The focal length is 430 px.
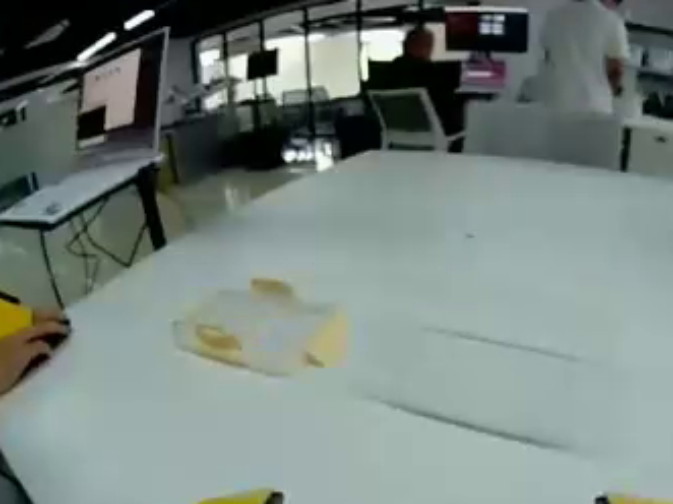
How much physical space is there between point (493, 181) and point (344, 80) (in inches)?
218.36

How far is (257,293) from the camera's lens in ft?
1.626

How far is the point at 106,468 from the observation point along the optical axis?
28.4 cm

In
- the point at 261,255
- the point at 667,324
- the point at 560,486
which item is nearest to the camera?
the point at 560,486

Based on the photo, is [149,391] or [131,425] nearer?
[131,425]

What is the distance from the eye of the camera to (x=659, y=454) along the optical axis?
0.694ft

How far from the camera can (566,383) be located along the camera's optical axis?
0.300m

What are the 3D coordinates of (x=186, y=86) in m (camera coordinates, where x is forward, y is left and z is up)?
(5.572, 2.217, 2.359)

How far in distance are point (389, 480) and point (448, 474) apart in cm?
3.9

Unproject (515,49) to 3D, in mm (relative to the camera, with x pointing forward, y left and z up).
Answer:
(2887, -1286, 1626)

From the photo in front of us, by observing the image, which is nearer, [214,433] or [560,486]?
[560,486]

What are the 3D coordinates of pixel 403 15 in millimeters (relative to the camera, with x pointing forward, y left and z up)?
(5598, -788, 3500)

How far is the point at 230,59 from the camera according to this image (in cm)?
546.0

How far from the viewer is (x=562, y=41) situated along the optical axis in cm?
208.9

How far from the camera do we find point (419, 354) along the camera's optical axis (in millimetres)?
367

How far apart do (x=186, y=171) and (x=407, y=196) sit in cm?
471.0

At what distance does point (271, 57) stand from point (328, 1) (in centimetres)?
162.0

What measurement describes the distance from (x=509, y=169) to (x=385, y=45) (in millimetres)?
5593

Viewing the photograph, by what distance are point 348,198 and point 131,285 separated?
439 millimetres

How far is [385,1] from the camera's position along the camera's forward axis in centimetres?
556.0

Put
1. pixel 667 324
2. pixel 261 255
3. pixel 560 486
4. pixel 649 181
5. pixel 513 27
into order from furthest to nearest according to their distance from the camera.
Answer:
pixel 513 27, pixel 649 181, pixel 261 255, pixel 667 324, pixel 560 486

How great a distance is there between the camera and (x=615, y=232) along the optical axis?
0.566 metres
